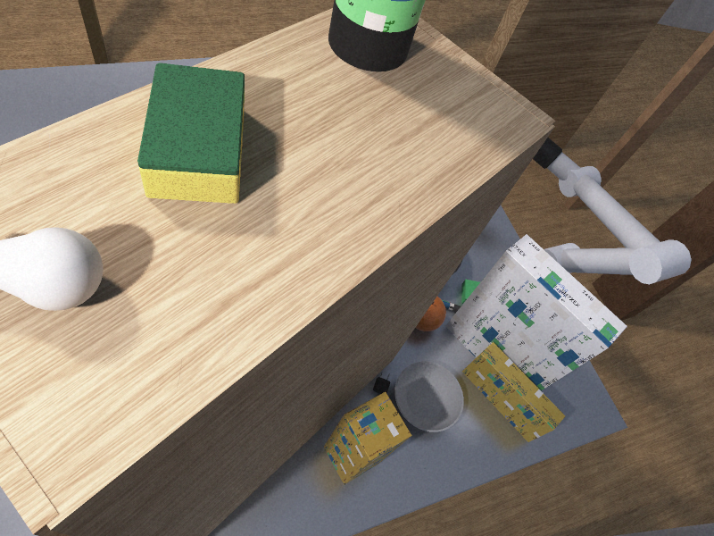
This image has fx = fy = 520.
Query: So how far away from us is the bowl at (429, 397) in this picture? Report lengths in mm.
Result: About 952 mm.
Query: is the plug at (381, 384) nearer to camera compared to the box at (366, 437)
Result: No.
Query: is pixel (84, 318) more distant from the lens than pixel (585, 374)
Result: No.
